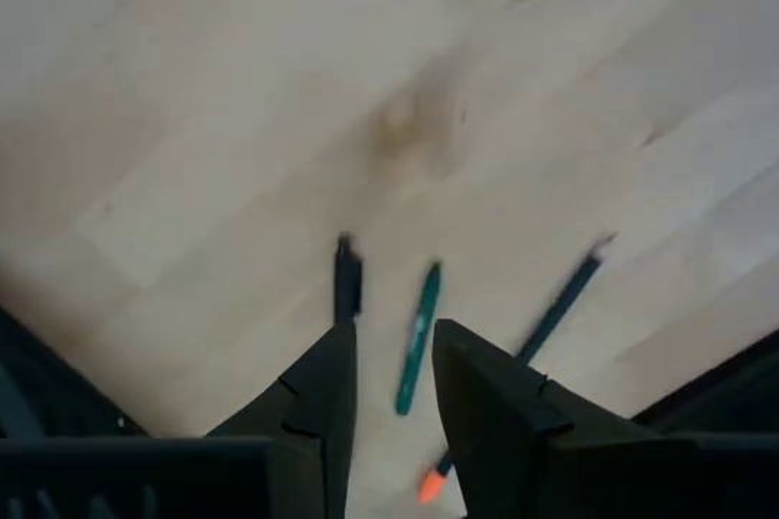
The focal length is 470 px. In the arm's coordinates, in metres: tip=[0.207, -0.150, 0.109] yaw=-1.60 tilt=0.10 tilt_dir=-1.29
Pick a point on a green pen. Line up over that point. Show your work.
Green pen: at (417, 342)
Where the gripper would land: (346, 225)
Error right in the image ≈ 0.037 m
Error up in the image ≈ -0.063 m
Image right, in the arm's axes = (cos(yaw), sin(yaw)) = (cos(-1.60), sin(-1.60)) = (-0.029, -1.000)
Image up, in the arm's axes = (-sin(yaw), cos(yaw)) = (1.000, -0.029)
Move = error right × image right + error up × image up = 0.037 × (-0.029, -1.000) + (-0.063) × (1.000, -0.029) = (-0.064, -0.035) m
Goal = tip + move = (0.207, -0.150) + (-0.064, -0.035) = (0.143, -0.185) m
Distance to move = √((-0.064)² + (-0.035)²) = 0.073 m
Lined up before the move (within 0.02 m)? 0.073 ≥ 0.02, so no
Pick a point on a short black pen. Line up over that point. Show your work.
Short black pen: at (345, 281)
Where the gripper would land: (346, 225)
Error right in the image ≈ -0.001 m
Error up in the image ≈ -0.028 m
Image right, in the arm's axes = (cos(yaw), sin(yaw)) = (cos(-1.60), sin(-1.60)) = (-0.029, -1.000)
Image up, in the arm's axes = (-sin(yaw), cos(yaw)) = (1.000, -0.029)
Move = error right × image right + error up × image up = -0.001 × (-0.029, -1.000) + (-0.028) × (1.000, -0.029) = (-0.028, 0.002) m
Goal = tip + move = (0.207, -0.150) + (-0.028, 0.002) = (0.179, -0.148) m
Distance to move = √((-0.028)² + 0.002²) = 0.028 m
Lined up before the move (within 0.02 m)? 0.028 ≥ 0.02, so no
